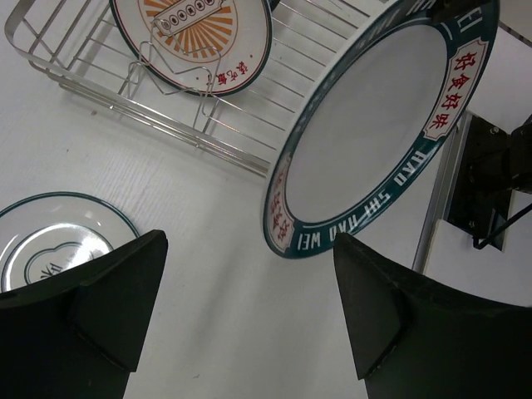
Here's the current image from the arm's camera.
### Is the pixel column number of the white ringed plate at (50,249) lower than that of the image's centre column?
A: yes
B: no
A

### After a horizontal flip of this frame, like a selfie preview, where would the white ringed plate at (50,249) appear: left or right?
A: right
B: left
A

